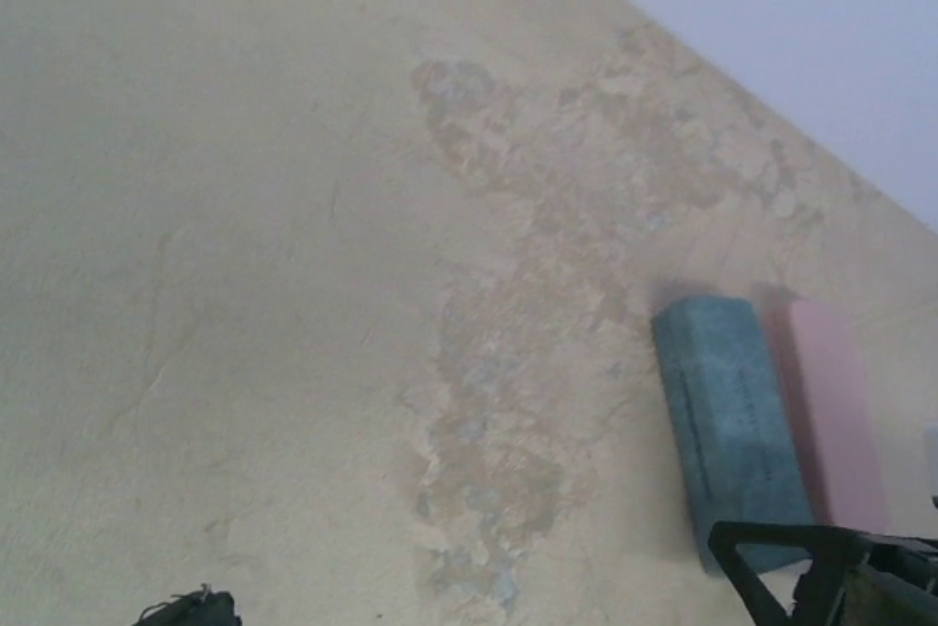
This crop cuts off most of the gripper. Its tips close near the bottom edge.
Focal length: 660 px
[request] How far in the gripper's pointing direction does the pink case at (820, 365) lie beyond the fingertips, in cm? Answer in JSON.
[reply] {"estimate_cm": 33.5}
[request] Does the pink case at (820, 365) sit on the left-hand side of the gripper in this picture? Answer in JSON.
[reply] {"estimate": false}
